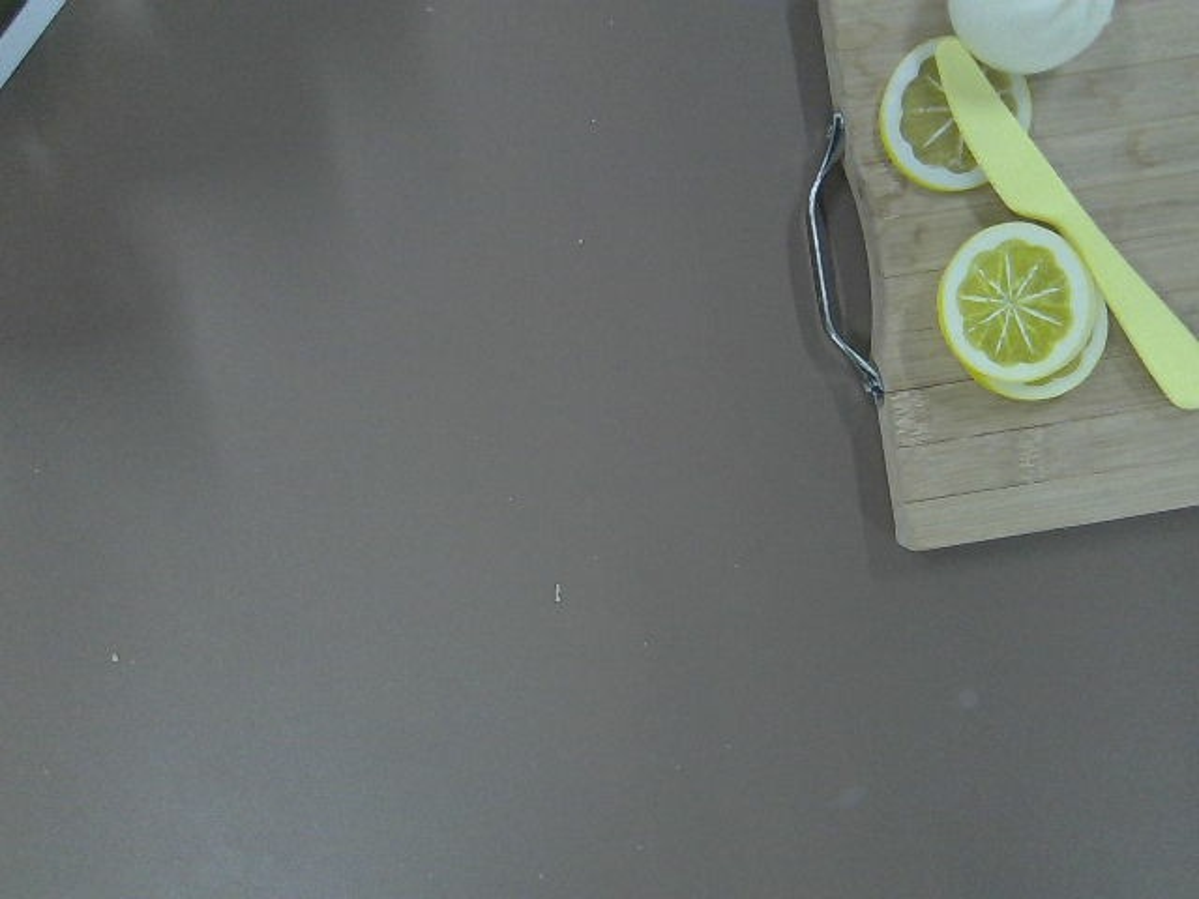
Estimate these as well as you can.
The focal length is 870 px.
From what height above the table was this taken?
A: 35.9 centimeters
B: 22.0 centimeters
A
